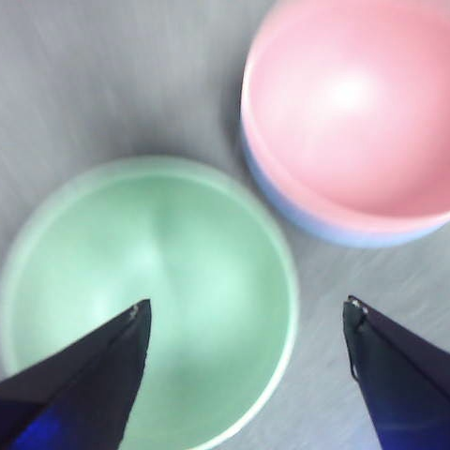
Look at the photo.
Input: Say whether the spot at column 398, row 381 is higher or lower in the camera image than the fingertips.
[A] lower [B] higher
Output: A
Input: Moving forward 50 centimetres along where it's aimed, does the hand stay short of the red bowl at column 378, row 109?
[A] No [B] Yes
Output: A
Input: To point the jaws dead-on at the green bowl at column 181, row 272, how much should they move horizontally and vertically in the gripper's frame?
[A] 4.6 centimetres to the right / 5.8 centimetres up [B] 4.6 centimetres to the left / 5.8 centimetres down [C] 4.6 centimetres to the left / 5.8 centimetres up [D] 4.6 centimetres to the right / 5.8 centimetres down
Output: B
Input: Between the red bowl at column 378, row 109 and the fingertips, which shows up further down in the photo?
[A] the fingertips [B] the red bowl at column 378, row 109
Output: A
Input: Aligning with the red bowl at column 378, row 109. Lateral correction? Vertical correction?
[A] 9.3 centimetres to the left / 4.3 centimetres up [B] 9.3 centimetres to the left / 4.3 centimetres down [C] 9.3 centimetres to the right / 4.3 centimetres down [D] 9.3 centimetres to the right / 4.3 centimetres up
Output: D
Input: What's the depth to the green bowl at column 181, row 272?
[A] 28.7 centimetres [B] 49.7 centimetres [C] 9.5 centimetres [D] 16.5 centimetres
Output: A
